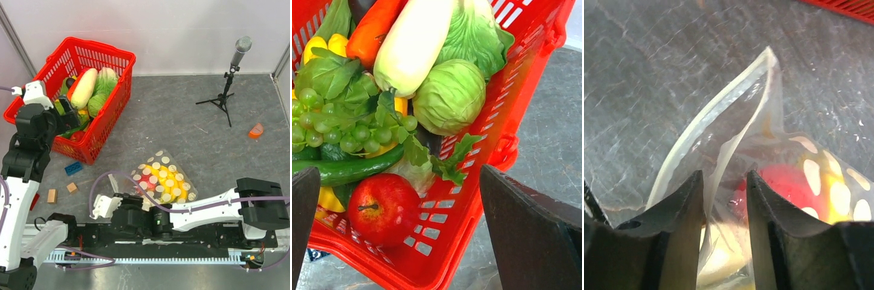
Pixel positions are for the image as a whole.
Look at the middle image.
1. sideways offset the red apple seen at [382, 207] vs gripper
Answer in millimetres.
17 millimetres left
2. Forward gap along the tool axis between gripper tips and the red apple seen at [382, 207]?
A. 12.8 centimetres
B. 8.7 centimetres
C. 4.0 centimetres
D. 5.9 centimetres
C.
